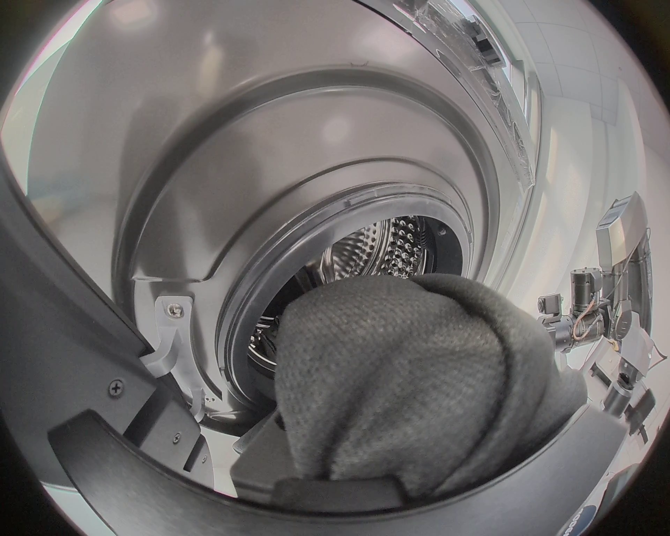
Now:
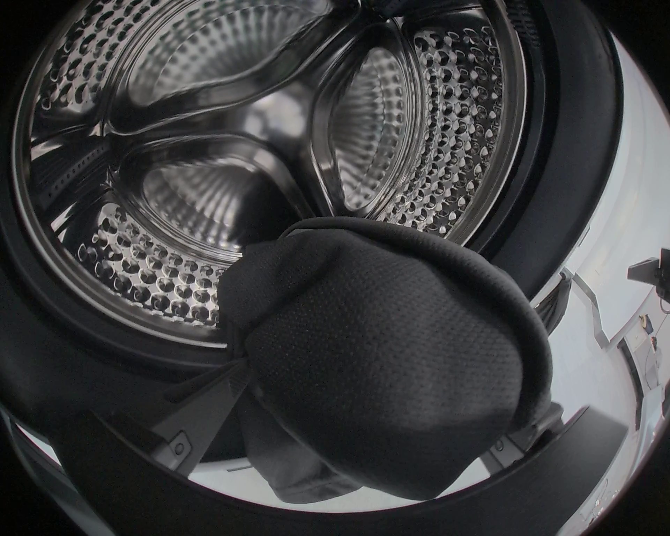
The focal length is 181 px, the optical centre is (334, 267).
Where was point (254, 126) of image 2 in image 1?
hidden
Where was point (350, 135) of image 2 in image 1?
[343, 253]
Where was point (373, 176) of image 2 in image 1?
[354, 273]
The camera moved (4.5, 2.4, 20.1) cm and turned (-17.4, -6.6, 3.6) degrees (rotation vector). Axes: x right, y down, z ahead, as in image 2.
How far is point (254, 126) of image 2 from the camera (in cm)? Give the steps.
In image 1: hidden, so can't triangulate
Depth by eye ~ 18.5 cm
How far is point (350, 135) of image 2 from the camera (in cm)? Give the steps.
In image 1: (343, 253)
Lens distortion: too large to triangulate
Depth by eye ~ 24.8 cm
